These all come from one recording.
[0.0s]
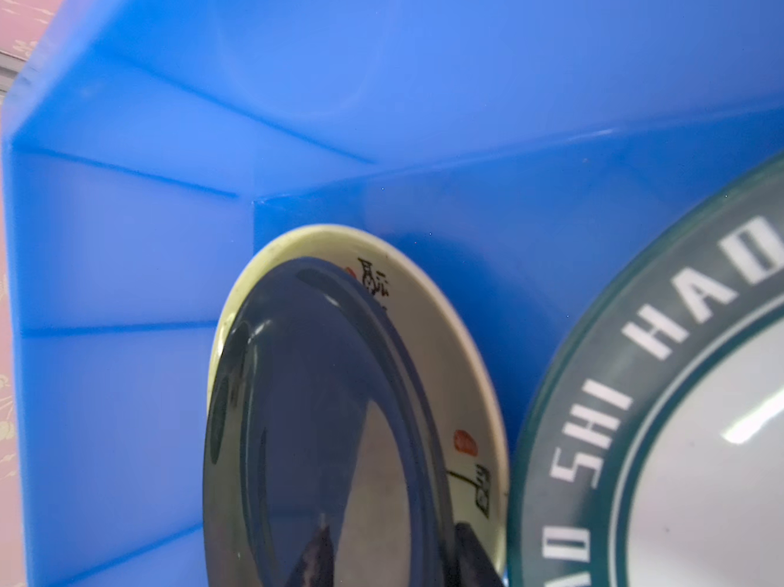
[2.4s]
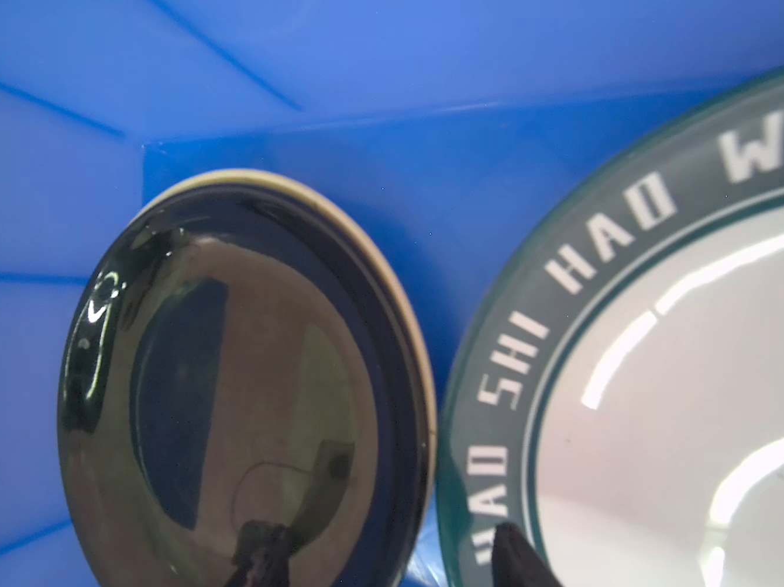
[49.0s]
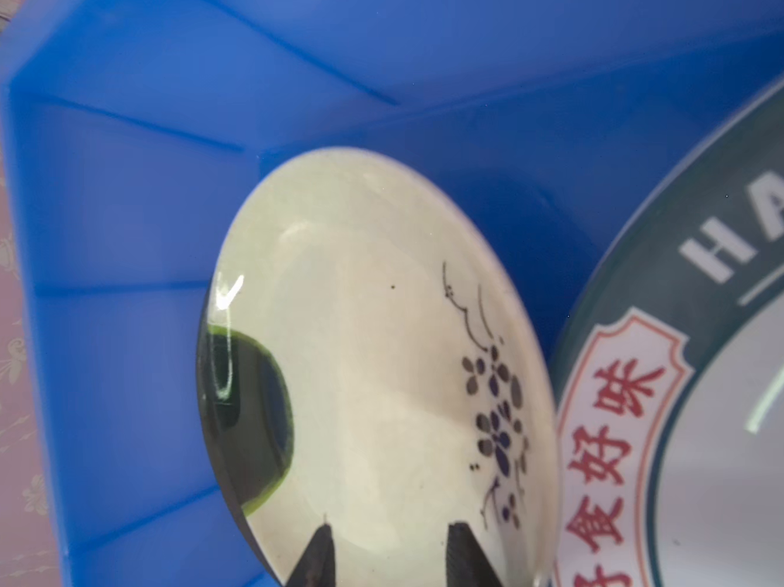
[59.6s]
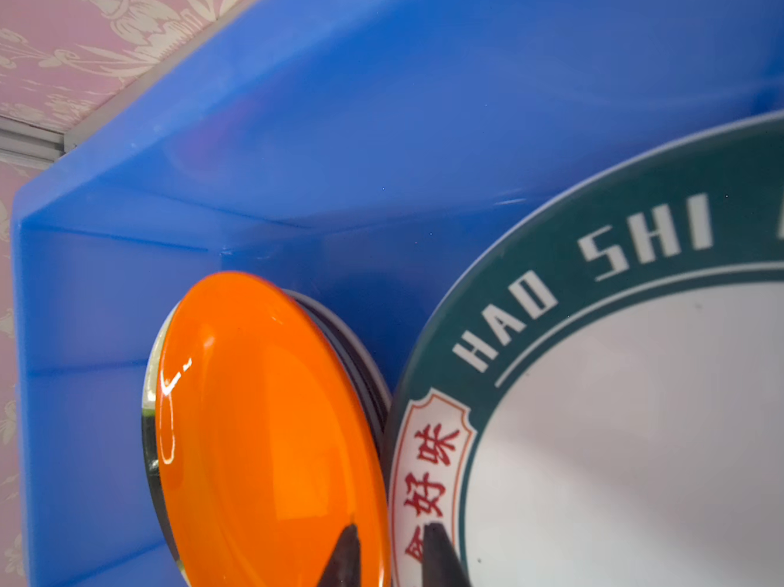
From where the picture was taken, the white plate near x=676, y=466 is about ten centimetres away.
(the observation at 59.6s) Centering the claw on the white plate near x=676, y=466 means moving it seven centimetres to the right and one centimetre up.
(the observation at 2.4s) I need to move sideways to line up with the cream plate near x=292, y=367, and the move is three centimetres to the left.
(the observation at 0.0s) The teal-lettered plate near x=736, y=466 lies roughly eight centimetres from the fingertips.
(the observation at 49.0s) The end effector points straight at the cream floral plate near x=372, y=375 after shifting zero centimetres to the left and one centimetre up.
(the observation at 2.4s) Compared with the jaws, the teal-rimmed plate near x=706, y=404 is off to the right.
